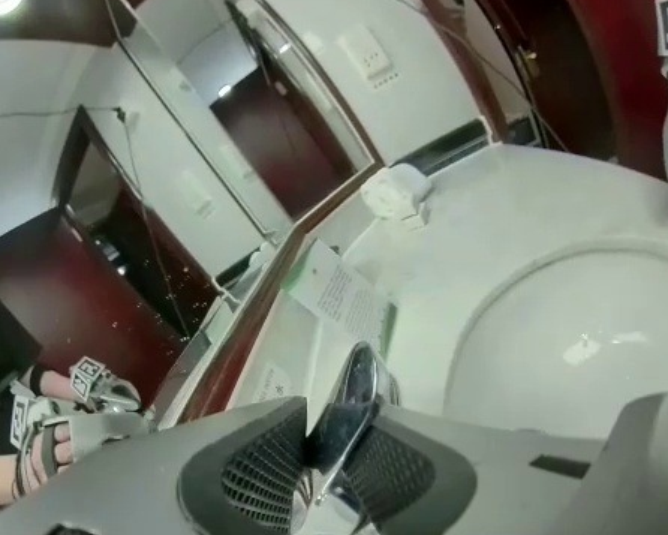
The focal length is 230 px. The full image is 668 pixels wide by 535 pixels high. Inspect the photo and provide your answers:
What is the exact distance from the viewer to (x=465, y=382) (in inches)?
7.68

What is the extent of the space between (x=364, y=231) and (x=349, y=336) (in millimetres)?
413

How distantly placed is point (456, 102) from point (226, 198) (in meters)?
0.832

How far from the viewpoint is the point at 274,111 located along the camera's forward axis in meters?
0.746

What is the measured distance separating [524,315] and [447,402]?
0.522ft

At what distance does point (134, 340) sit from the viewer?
1013 millimetres

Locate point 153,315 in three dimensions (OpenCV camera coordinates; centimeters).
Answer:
(-115.9, 30.0, 118.4)

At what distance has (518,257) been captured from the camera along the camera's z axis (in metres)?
0.251

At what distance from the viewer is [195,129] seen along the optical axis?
0.656 metres

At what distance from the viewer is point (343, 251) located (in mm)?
561

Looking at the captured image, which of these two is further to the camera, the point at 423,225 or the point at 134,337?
the point at 134,337

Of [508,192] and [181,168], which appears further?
[181,168]

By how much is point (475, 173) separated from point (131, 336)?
69.39 inches

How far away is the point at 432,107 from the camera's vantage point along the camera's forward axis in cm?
58.1

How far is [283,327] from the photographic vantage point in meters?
0.289

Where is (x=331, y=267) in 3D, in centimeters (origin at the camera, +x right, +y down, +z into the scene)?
(-0.3, 0.0, 26.8)

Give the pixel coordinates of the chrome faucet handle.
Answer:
(346, 409)

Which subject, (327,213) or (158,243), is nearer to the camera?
(327,213)
